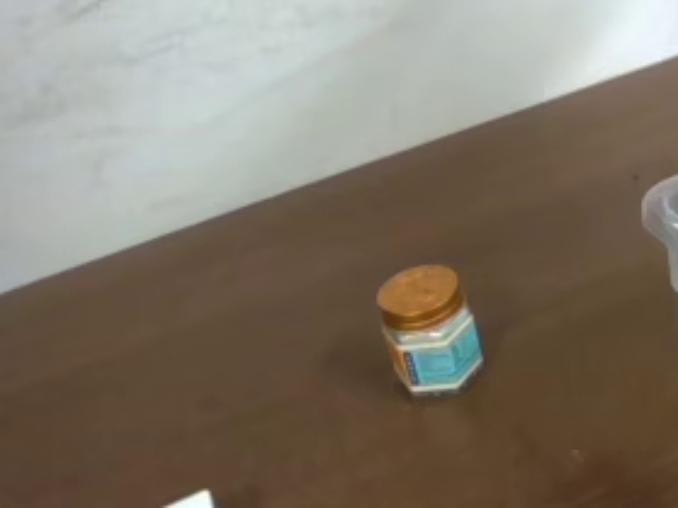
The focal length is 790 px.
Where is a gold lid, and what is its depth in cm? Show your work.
Pixel: (419, 295)
Edges: (382, 310), (458, 285)
Apparent size = sqrt((458 - 382)^2 + (310 - 285)^2) = 80 px
Real size: about 3.7 cm
Distance from the camera = focal length * real size / apparent size = 790 * 3.7 / 80 = 36.5 cm
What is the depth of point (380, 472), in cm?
34.9
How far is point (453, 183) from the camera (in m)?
0.560
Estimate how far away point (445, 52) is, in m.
0.599
